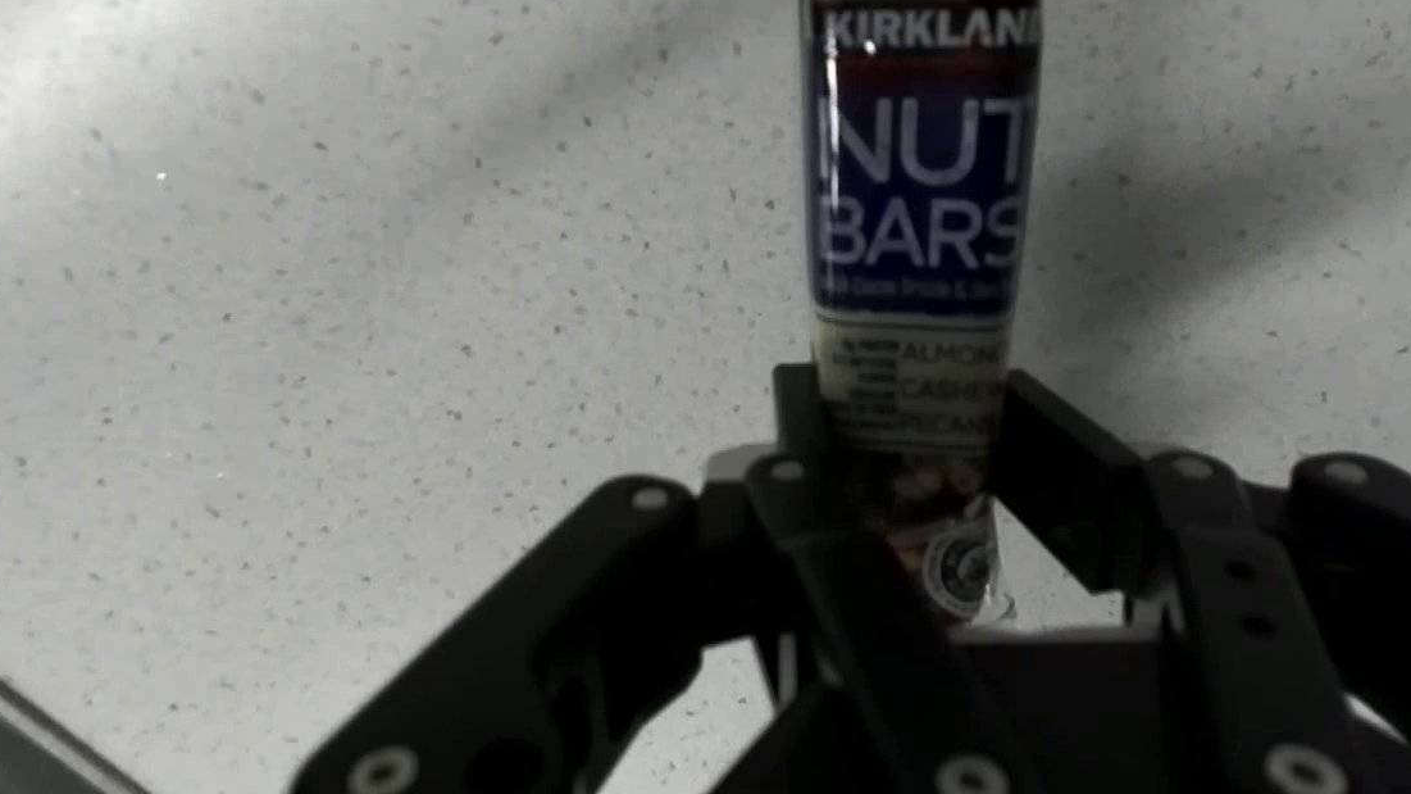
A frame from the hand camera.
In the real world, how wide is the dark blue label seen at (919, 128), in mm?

29 millimetres.

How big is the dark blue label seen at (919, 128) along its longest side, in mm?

43 millimetres.

